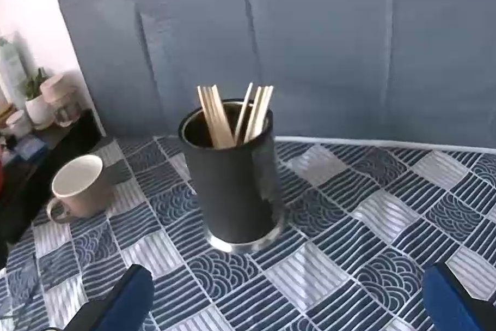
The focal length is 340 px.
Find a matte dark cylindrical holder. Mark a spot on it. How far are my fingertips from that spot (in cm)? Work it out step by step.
Where the fingertips would meet: pixel (285, 265), depth ≈ 12.9 cm
Matte dark cylindrical holder: pixel (237, 187), depth ≈ 36.4 cm
Forward = object depth - fingertip depth = 36.4 - 12.9 = 23.5 cm
Right of the fingertips ≈ -5.1 cm
Down from the fingertips ≈ -2.1 cm
Distance = √(forward² + right² + down²) = √(23.5² + (-5.1)² + (-2.1)²) = 24.1 cm
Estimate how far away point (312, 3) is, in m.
0.431
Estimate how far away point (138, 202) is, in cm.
51.2
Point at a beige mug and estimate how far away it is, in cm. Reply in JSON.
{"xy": [86, 197], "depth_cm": 45.2}
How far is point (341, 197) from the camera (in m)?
0.489
